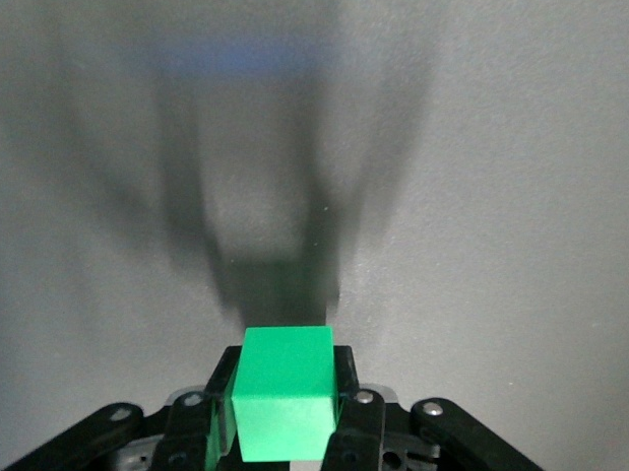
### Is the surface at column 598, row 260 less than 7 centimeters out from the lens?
No.

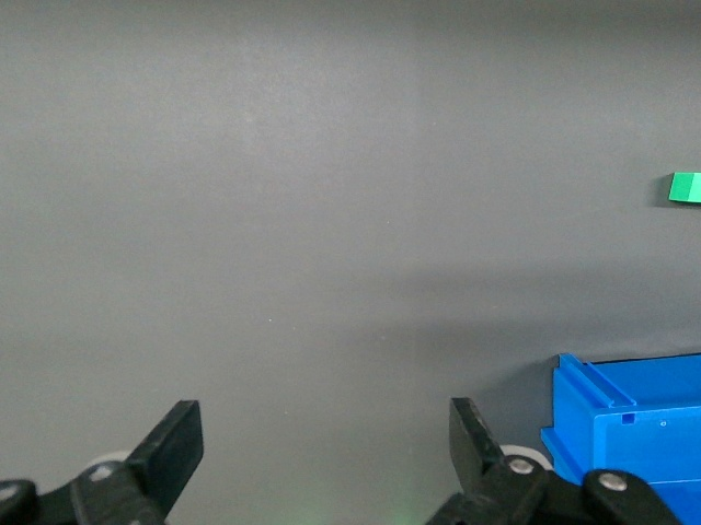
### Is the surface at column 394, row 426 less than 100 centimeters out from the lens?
Yes.

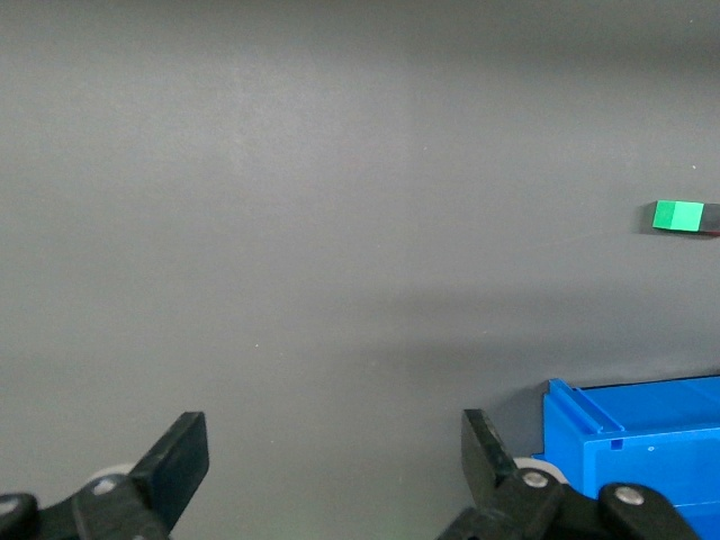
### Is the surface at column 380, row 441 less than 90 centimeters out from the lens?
Yes.

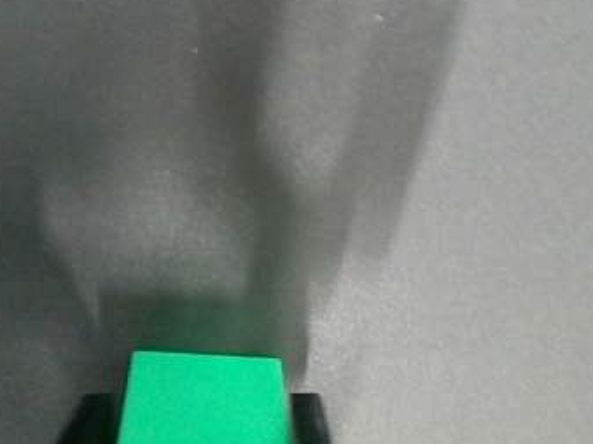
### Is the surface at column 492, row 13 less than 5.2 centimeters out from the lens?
No.

